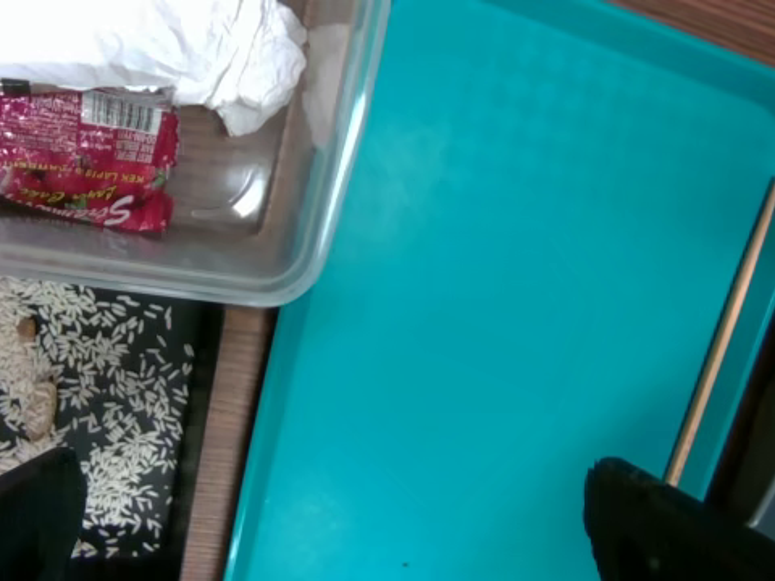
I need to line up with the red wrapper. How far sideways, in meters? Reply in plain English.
0.116m left, approximately.

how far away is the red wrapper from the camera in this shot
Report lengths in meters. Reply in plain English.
I'd estimate 0.226m.

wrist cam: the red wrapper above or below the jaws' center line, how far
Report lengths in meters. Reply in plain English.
Around 0.028m up, I think.

